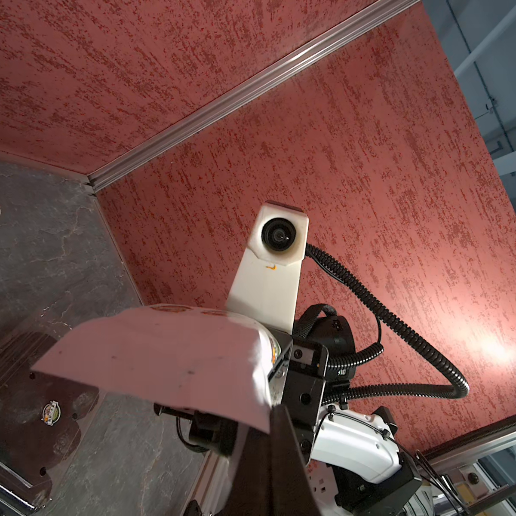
From the end effector fingertips to the small label at <50, 414> it is 371 mm.
